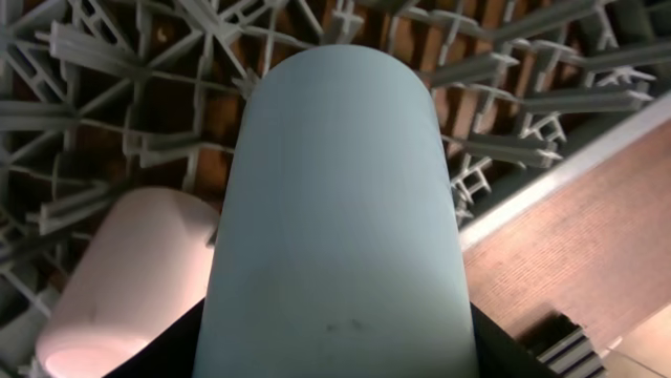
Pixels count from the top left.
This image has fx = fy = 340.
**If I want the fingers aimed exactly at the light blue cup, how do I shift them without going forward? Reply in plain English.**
2 millimeters to the right and 38 millimeters up.

